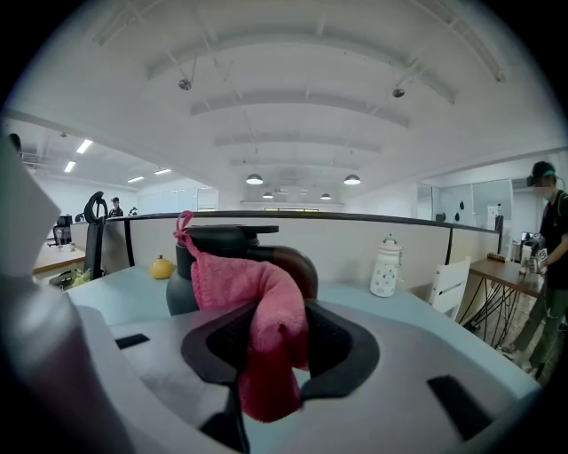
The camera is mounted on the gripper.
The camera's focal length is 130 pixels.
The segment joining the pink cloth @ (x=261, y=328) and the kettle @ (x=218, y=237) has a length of 8.4 cm.
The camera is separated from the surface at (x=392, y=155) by 305.0 cm.
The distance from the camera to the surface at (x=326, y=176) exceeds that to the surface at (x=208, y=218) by 487.2 cm.
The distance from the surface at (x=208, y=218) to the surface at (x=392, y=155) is 496.0 cm.
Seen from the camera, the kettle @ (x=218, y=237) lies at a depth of 11.6 cm.
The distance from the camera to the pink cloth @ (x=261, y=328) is 7.3 cm.
